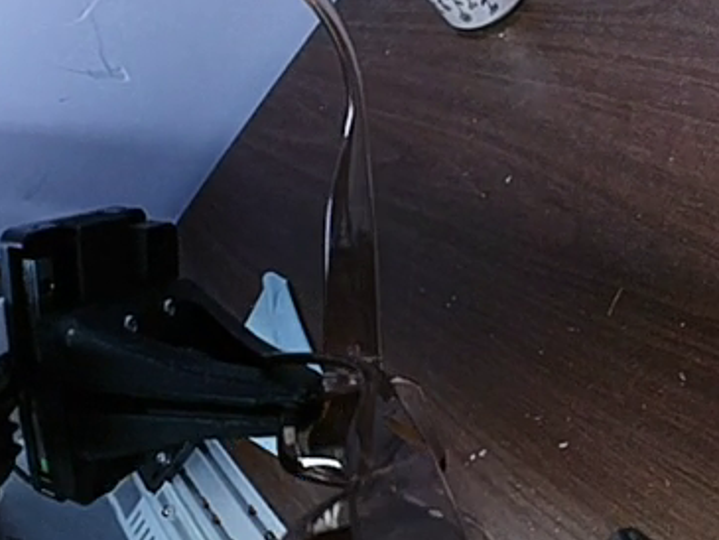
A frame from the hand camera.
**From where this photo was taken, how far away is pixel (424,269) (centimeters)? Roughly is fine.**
The depth is 48 centimeters.

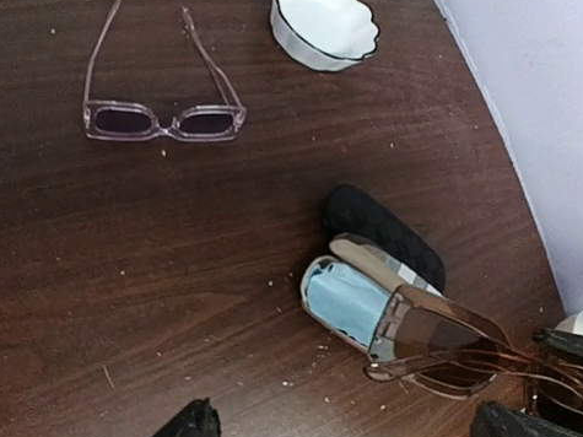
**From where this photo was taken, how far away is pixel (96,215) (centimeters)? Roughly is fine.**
The depth is 32 centimeters.

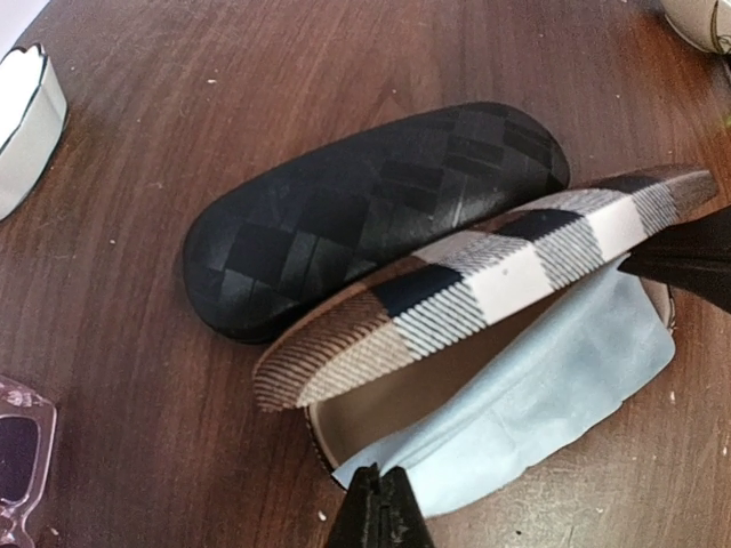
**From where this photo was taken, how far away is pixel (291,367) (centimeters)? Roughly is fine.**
The depth is 7 centimeters.

